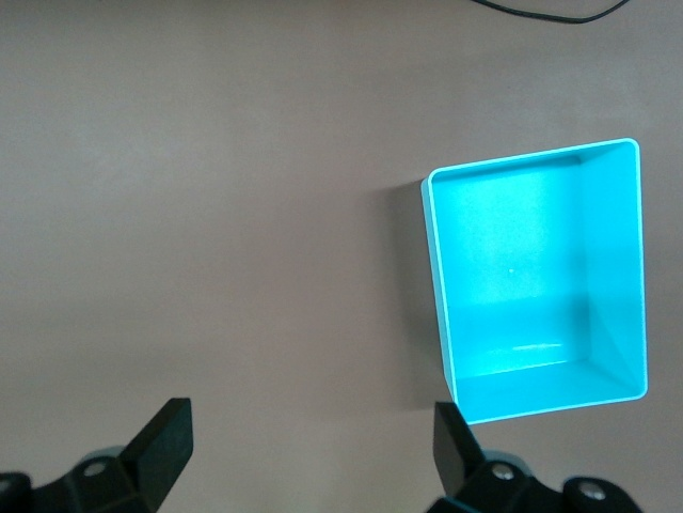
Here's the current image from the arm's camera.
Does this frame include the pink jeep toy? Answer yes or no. no
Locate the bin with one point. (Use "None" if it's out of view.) (x=523, y=268)
